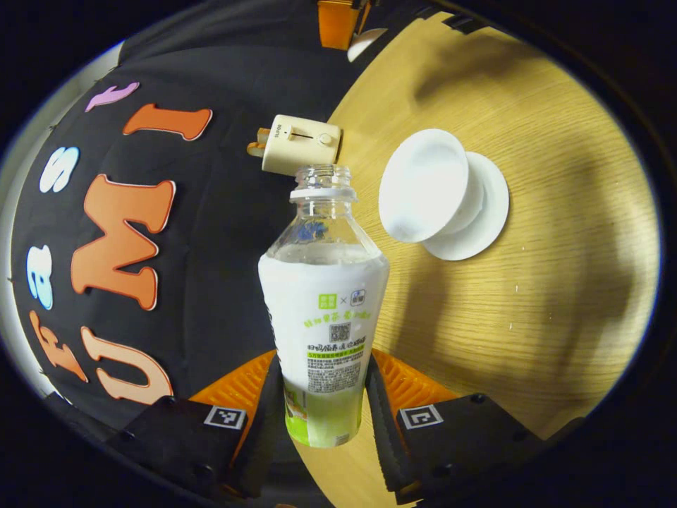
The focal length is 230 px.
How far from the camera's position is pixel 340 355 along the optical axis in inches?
3.15

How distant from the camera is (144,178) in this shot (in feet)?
1.197

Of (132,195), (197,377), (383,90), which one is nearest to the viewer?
(383,90)

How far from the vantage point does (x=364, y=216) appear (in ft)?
0.935

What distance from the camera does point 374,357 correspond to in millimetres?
118

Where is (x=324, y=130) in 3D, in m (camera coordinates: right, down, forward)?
(-0.020, -0.256, 0.353)

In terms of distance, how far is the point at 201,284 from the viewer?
0.452m

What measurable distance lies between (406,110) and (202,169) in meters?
0.478

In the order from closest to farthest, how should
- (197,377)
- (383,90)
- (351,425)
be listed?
(351,425) < (383,90) < (197,377)

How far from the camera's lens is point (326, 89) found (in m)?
0.449

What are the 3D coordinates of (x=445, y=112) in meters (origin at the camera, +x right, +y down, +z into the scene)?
(0.105, -0.151, 0.155)

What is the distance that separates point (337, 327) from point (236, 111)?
62.1 cm

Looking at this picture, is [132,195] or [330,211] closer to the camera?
[330,211]

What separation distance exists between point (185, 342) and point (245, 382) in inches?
19.55

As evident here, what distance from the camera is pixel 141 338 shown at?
1.169 feet

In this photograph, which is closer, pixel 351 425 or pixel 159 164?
pixel 351 425

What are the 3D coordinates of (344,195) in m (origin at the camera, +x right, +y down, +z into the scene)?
(0.003, -0.026, 0.085)

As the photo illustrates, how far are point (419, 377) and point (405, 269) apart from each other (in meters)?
0.120

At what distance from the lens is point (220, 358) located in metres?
0.455

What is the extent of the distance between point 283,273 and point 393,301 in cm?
15.5

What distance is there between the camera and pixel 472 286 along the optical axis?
130mm

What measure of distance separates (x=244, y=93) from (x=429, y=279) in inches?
24.10

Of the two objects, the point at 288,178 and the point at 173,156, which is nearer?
the point at 173,156
